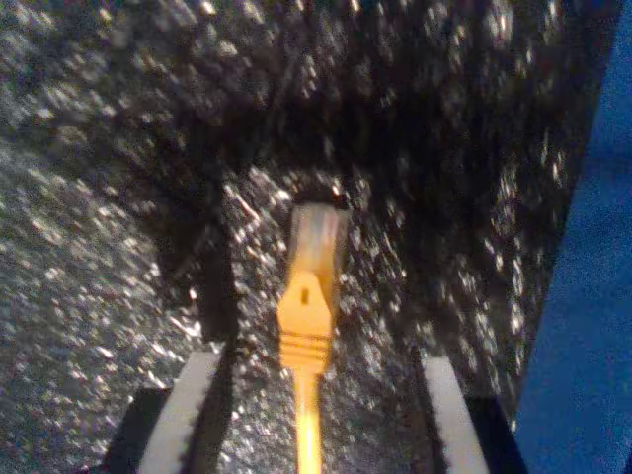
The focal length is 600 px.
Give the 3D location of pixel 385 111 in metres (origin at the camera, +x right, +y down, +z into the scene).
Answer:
(0.013, -0.026, 0.125)

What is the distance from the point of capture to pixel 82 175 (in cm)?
12.7

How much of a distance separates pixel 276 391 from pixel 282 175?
62 mm

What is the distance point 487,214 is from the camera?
141 millimetres

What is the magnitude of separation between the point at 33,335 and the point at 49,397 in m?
0.019

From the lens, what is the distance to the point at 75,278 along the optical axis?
0.138m

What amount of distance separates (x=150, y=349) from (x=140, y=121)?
58 mm

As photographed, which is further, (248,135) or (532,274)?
(532,274)

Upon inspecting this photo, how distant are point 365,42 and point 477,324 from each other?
7.9 centimetres

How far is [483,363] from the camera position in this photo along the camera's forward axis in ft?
0.539

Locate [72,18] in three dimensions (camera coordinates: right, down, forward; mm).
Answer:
(-47, -41, 113)

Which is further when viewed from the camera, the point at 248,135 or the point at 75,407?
the point at 75,407

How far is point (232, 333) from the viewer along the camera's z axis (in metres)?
0.150

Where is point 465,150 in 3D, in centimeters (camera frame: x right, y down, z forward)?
(3.1, -1.8, 13.2)

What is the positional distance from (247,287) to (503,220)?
63 millimetres

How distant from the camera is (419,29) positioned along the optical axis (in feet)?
0.389

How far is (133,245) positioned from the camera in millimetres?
136

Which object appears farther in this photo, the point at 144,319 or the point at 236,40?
the point at 144,319

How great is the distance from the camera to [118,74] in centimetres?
11.9

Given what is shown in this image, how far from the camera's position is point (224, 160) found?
5.03 inches
